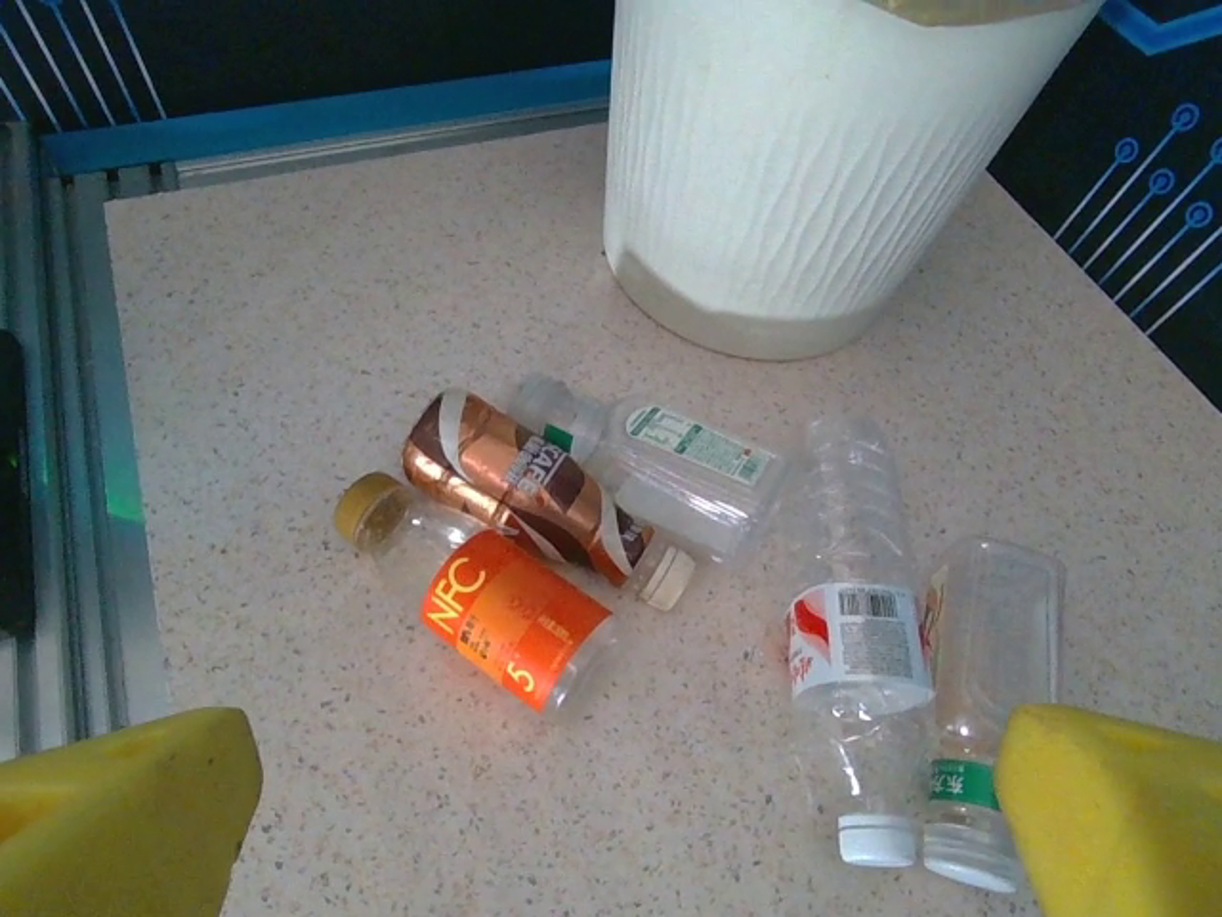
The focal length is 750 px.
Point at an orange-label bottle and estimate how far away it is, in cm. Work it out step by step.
Location: (493, 602)
Edges: (441, 567), (569, 658)
Size in pixels = √((569 − 441)² + (658 − 567)²) = 157 px
Real size ≈ 7.4 cm
Distance = focal length × real size ÷ size in pixels = 750 × 7.4 ÷ 157 = 35.4 cm
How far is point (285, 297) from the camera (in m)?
0.50
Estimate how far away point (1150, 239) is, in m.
0.56
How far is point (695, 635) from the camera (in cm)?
40.6
